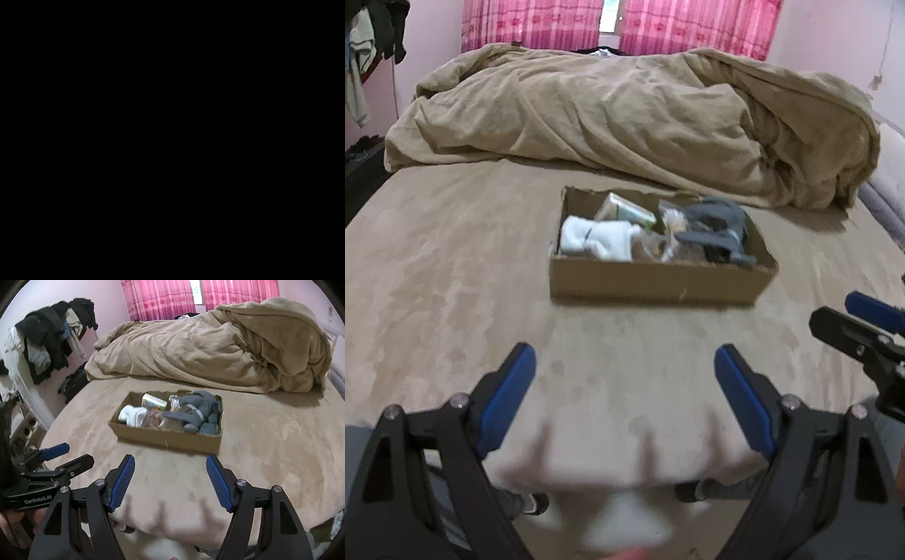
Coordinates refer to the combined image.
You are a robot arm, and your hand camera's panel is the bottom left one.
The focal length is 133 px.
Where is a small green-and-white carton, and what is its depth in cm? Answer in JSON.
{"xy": [153, 403], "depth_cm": 32.8}
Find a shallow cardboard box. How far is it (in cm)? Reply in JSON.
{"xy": [164, 438], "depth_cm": 26.4}
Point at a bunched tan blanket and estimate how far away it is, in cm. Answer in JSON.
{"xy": [215, 350], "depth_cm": 35.2}
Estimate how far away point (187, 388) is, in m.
0.448
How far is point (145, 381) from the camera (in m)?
0.528
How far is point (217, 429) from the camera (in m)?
0.268
